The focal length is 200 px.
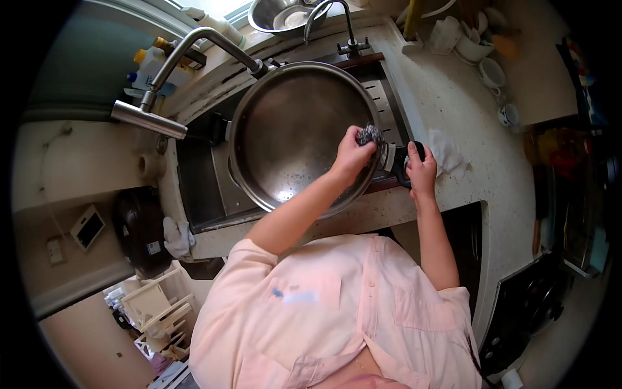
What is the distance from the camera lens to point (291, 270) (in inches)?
11.70

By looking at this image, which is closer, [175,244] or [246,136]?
[246,136]

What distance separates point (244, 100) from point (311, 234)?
0.388m

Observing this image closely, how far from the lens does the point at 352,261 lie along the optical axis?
0.318 meters

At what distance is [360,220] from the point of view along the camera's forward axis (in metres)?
0.502

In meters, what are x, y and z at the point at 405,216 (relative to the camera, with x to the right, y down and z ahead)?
(0.233, 0.046, 0.473)

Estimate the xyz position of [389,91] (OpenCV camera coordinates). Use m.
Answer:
(0.219, -0.316, 0.498)

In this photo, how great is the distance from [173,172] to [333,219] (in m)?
0.645

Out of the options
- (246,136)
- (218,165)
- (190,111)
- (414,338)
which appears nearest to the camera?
(414,338)

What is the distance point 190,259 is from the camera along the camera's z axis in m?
0.662

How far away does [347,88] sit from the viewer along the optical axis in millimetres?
367

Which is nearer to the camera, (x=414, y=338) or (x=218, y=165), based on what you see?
(x=414, y=338)

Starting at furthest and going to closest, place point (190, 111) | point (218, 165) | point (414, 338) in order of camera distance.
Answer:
point (218, 165)
point (190, 111)
point (414, 338)

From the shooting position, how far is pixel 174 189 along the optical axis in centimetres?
64.7

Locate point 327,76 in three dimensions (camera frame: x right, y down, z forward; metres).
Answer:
(0.026, -0.254, 0.358)

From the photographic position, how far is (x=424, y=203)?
320 mm

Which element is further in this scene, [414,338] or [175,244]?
[175,244]

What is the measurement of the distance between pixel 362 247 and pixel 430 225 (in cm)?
13.6

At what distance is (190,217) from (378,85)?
0.802 metres

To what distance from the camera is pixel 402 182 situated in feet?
1.188

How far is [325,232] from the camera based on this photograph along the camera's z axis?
0.523m

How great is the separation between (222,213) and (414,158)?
792mm

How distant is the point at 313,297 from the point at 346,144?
25.4 cm
